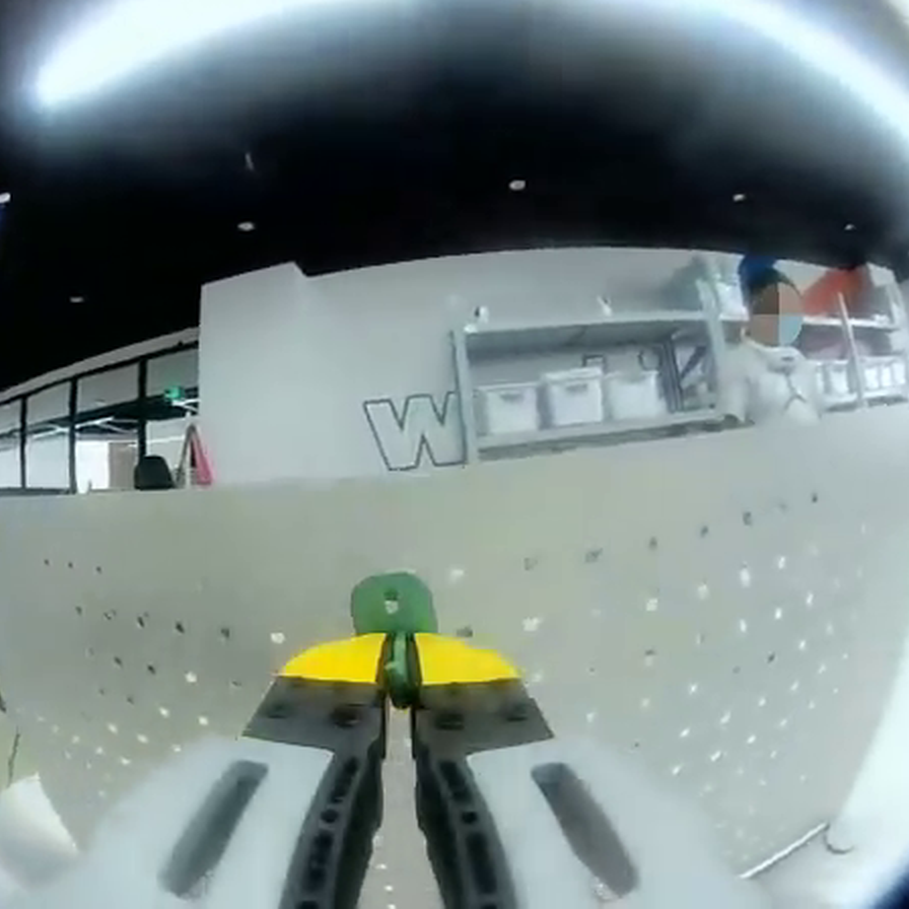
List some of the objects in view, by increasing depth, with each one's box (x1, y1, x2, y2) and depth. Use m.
black office chair: [134, 454, 177, 491], 1.916 m
grey metal shelf: [479, 410, 724, 454], 1.953 m
white storage bin: [605, 369, 668, 420], 1.960 m
white storage bin: [542, 367, 605, 428], 1.962 m
white storage bin: [477, 383, 540, 436], 2.026 m
grey metal shelf: [465, 310, 706, 357], 2.175 m

